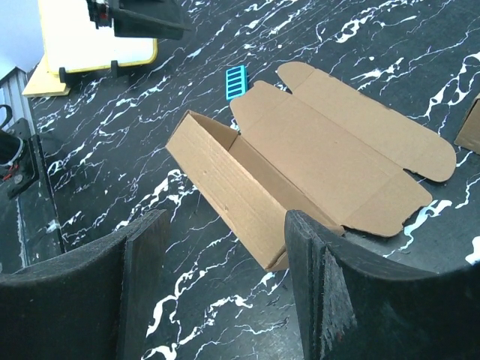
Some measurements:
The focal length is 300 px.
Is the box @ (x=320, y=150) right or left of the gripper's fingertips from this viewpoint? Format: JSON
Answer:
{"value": "right"}
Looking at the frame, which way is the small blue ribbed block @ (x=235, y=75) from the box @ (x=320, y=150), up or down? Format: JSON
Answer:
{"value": "up"}
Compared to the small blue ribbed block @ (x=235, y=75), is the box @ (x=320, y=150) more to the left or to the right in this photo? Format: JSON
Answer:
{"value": "right"}
